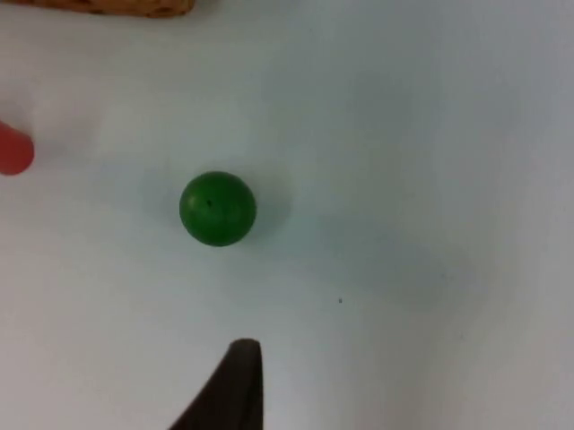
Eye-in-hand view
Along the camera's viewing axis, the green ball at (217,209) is 30.7 centimetres out.
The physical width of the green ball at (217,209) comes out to 4.4 centimetres.
